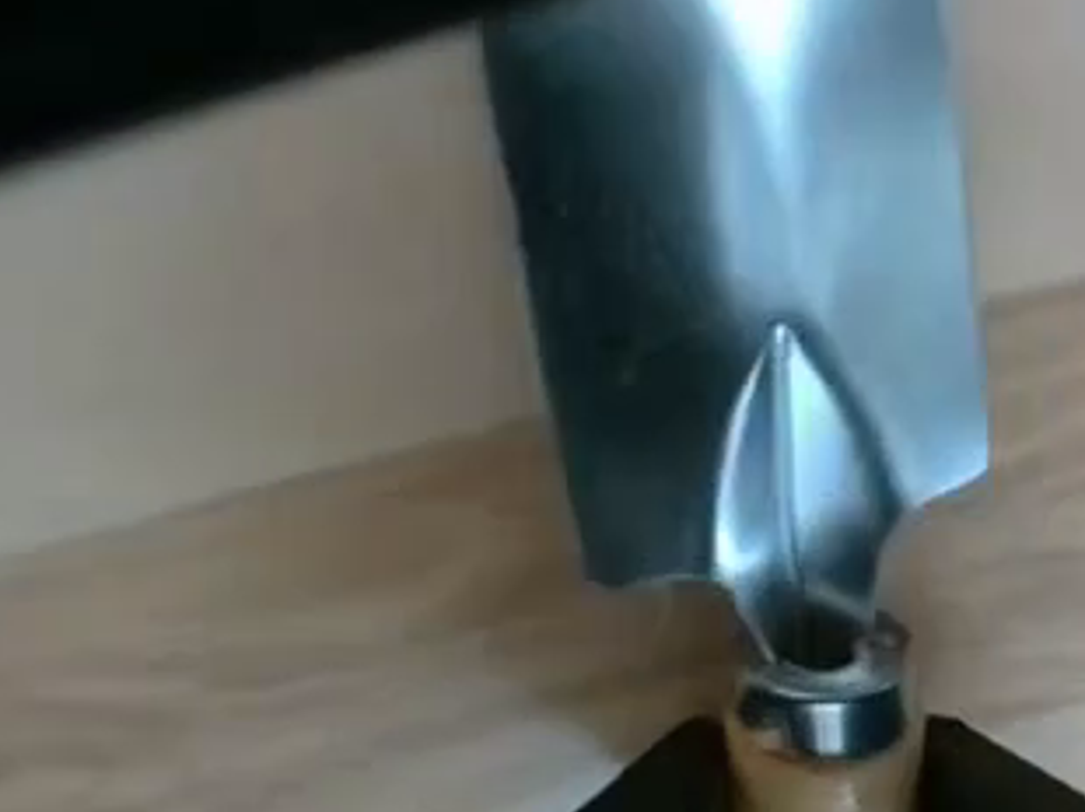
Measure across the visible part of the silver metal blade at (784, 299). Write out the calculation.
True size ≈ 3.1 cm
Edge pixels: (538, 328), (969, 278)
Apparent size = sqrt((969 - 538)^2 + (328 - 278)^2) = 434 px
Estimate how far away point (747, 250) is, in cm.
7.7
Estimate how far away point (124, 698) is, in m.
0.083
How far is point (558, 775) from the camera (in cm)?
9.6
